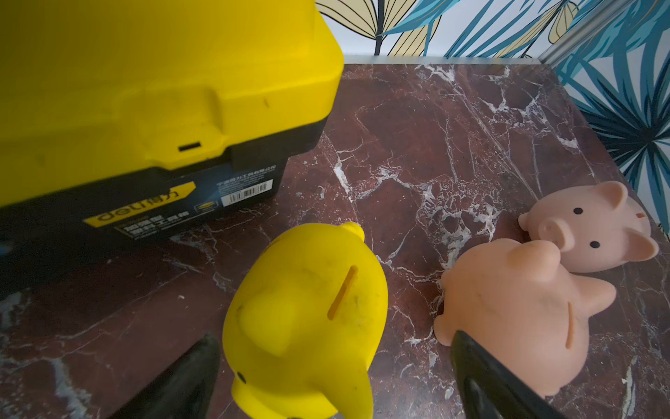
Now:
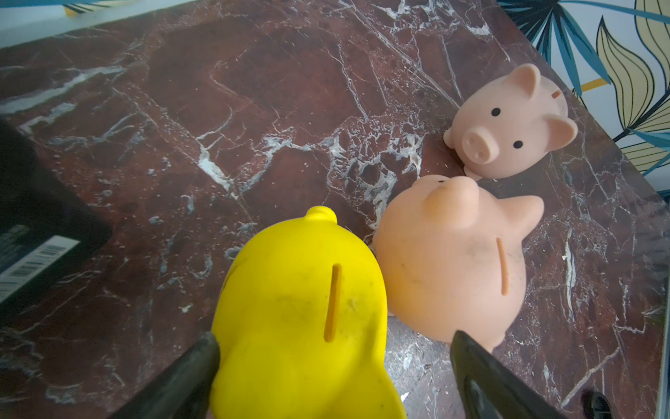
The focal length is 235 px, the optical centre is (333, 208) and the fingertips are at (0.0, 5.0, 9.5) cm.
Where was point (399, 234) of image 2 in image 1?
[480, 270]
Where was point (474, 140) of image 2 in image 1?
[551, 228]
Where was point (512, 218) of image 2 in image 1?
[584, 294]
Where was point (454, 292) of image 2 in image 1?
[521, 330]
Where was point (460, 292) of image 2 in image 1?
[527, 332]
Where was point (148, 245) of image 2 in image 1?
[291, 209]
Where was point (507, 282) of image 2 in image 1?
[572, 339]
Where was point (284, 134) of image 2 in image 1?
[393, 169]
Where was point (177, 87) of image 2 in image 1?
[333, 115]
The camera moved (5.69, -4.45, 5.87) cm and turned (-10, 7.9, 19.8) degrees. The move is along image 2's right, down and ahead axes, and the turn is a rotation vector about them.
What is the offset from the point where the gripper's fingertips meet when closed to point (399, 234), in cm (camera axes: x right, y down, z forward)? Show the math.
Match in image 1: (480, 270)
Lens distortion: small
With the camera's turn undone = (480, 270) rotated by (10, -7.9, -19.8) degrees = (442, 182)
Shift in y = 182 - 234 = -52 px
Pixels from centre = 182 - 208 = -26 px
Depth = (focal length × move down - pixels from centre × move ahead) / shift = (235 × (-4.45) - (-26) × 5.87) / (-52) = (-1045.75 - (-152.62)) / (-52) = -893.13 / (-52) = 17.2 cm
Right of the camera ≈ 4.8 cm
Down from the camera ≈ 1.7 cm
From the fingertips = (right, down, depth) - fingertips = (4.8, 1.7, 17.2) - (0.0, 5.0, 9.5) = (4.8, -3.3, 7.7) cm
Between the fingers? no
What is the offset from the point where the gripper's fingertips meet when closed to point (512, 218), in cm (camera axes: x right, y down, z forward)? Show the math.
Match in image 1: (584, 294)
Lens distortion: small, but non-square pixels can throw off triangulation
Depth by eye ≈ 15.7 cm
Right of the camera = (x - centre x) × depth / focal length = (512 - 333) × 15.7 / 235 = 12.0 cm
Down from the camera = (y - centre y) × depth / focal length = (218 - 208) × 15.7 / 235 = 0.7 cm
From the fingertips = (right, down, depth) - fingertips = (12.0, 0.7, 15.7) - (0.0, 5.0, 9.5) = (12.0, -4.3, 6.2) cm
Between the fingers? no
